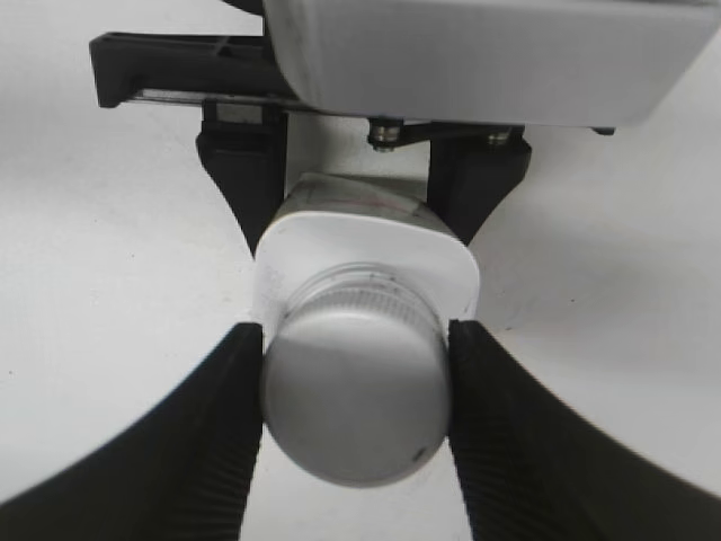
> camera to point (543, 281) distance pls
No need to be exact.
Its depth is about 23 centimetres.
> camera to point (555, 346) distance pls
No need to be exact.
Its depth is about 24 centimetres.
> camera to point (176, 463) distance pls
No need to be exact.
Its depth is about 7 centimetres.
> camera to point (224, 310) distance pls
No need to be exact.
Its depth is about 24 centimetres.
> camera to point (704, 361) distance pls
No need to be exact.
Its depth is about 24 centimetres.
> camera to point (290, 67) distance pls
No need to be exact.
Its depth is about 9 centimetres.
